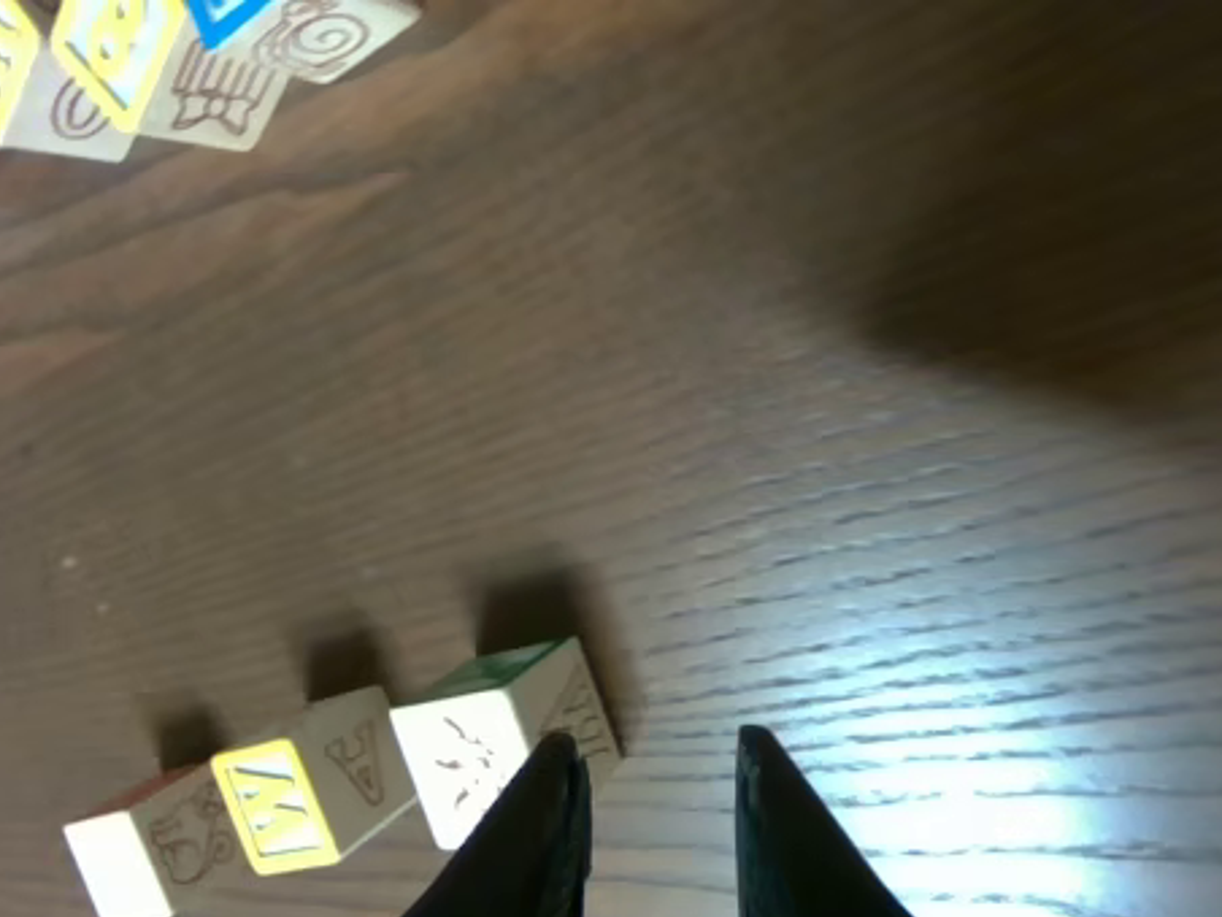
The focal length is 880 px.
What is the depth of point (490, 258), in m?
0.18
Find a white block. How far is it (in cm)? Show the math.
Location: (152, 842)
Edges: (132, 791), (179, 909)
Size in the image = sqrt((179 - 132)**2 + (909 - 791)**2) = 127 px
Actual size ~ 3.2 cm
Depth = focal length * actual size / size in the image = 880 * 3.2 / 127 = 22.2 cm
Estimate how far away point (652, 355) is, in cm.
16.5
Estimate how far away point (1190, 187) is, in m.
0.12
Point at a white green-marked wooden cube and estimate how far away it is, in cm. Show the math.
Location: (520, 693)
Edges: (413, 774), (599, 702)
Size in the image = sqrt((599 - 413)**2 + (774 - 702)**2) = 199 px
Actual size ~ 3.9 cm
Depth = focal length * actual size / size in the image = 880 * 3.9 / 199 = 17.2 cm
